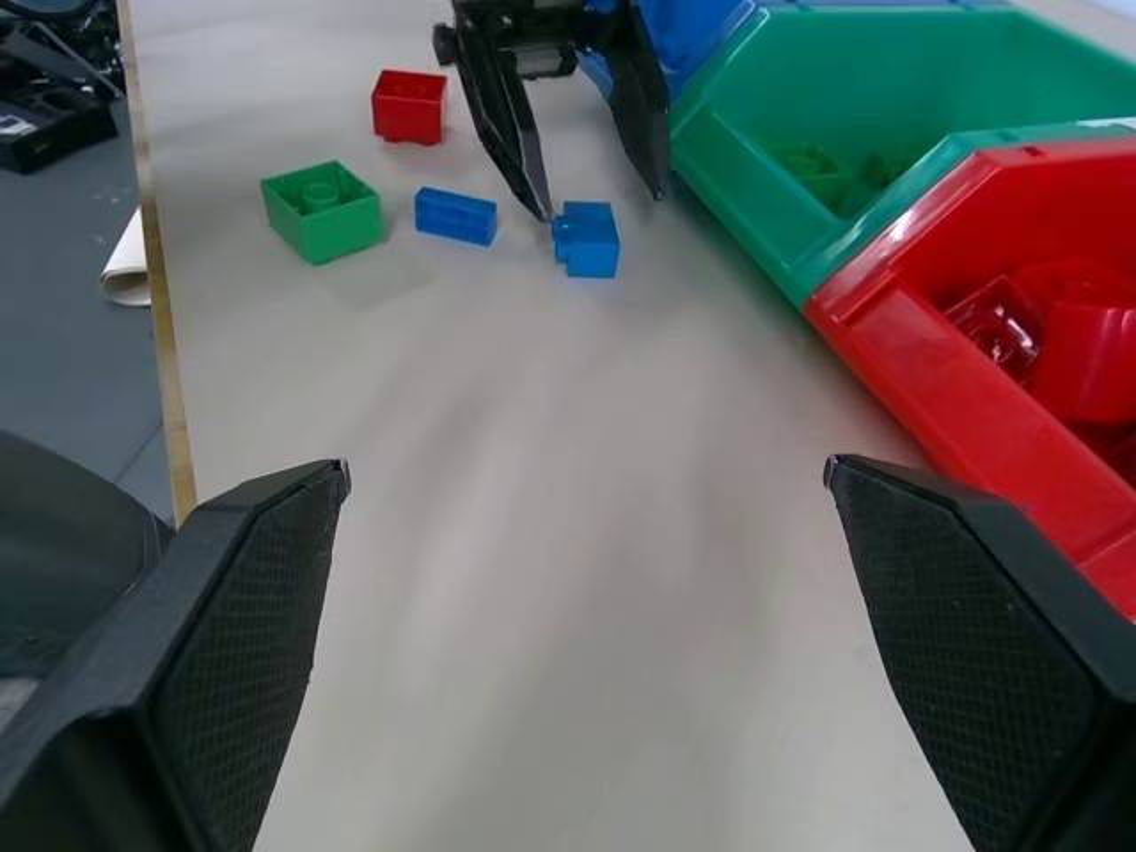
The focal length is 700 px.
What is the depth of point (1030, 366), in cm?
20.6
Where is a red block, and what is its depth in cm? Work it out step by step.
Position in the image: (409, 102)
Endpoints: (373, 105), (443, 109)
Apparent size = √((443 − 373)² + (109 − 105)²) = 70 px
Real size ≈ 3.2 cm
Distance from the camera = focal length × real size ÷ apparent size = 700 × 3.2 ÷ 70 = 32.0 cm
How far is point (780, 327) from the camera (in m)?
0.261
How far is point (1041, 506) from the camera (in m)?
0.173
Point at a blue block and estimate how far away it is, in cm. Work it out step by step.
Position in the image: (444, 213)
Endpoints: (415, 207), (496, 225)
Apparent size = √((496 − 415)² + (225 − 207)²) = 83 px
Real size ≈ 3.3 cm
Distance from the camera = focal length × real size ÷ apparent size = 700 × 3.3 ÷ 83 = 27.8 cm
